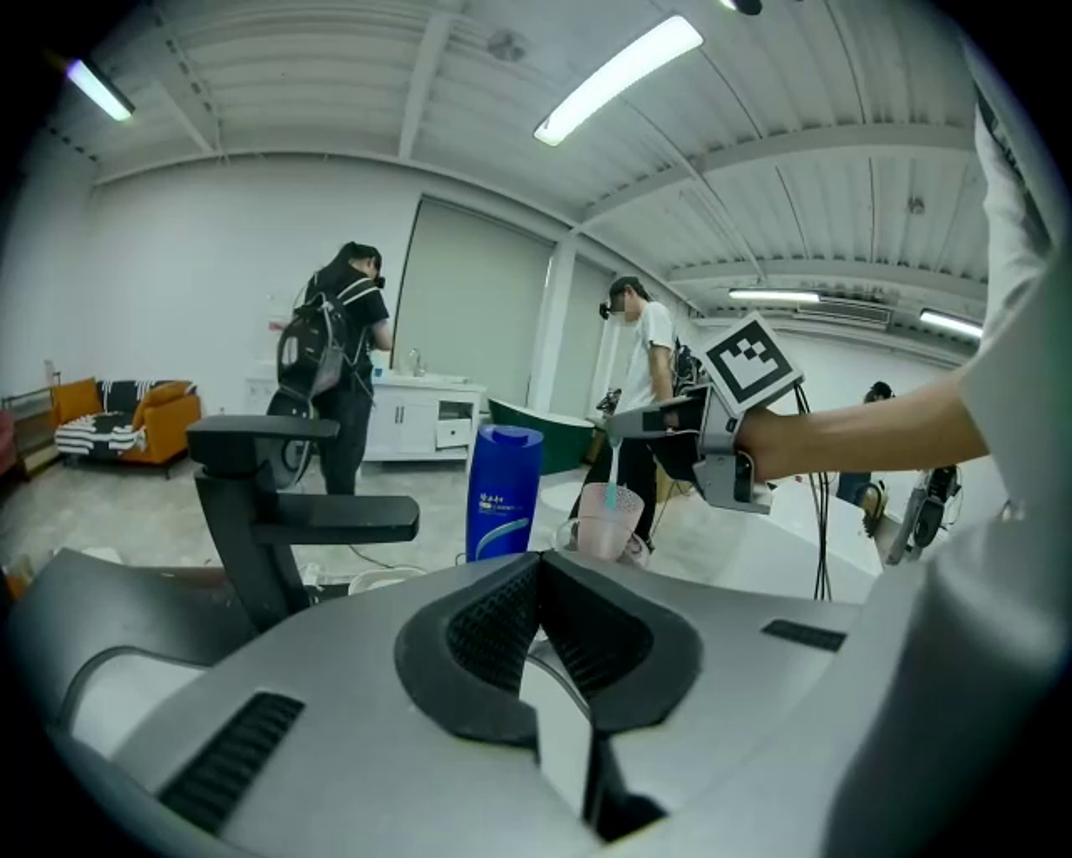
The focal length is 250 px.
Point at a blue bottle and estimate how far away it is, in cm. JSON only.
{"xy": [508, 456], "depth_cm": 18.2}
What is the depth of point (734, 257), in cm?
232.1
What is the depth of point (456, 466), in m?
2.288
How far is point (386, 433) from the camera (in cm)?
173.9
